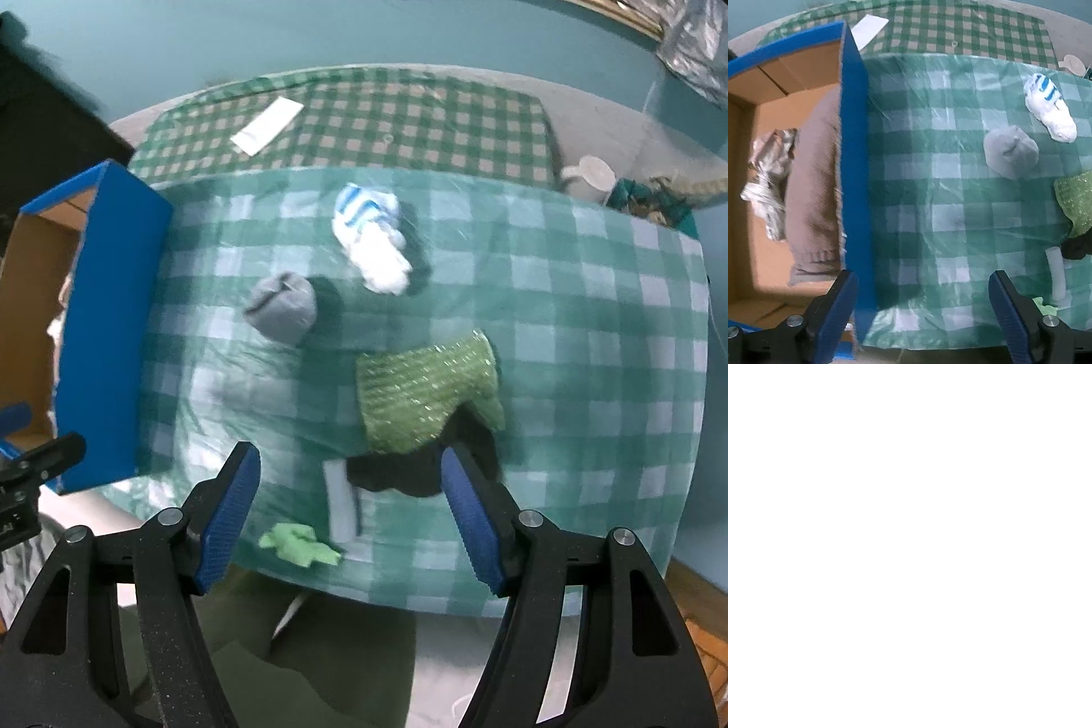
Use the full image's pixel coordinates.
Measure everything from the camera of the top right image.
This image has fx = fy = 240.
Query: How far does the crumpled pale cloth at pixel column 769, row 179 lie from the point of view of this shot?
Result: about 25.4 cm
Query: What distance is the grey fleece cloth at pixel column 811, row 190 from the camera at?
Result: about 19.5 cm
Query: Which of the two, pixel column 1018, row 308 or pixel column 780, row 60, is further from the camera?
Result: pixel column 780, row 60
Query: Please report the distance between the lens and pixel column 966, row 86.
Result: about 29.0 cm
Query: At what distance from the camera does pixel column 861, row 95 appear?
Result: about 25.1 cm
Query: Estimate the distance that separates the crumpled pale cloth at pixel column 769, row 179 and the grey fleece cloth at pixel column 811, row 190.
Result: about 10.6 cm
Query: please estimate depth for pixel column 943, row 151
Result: about 27.6 cm
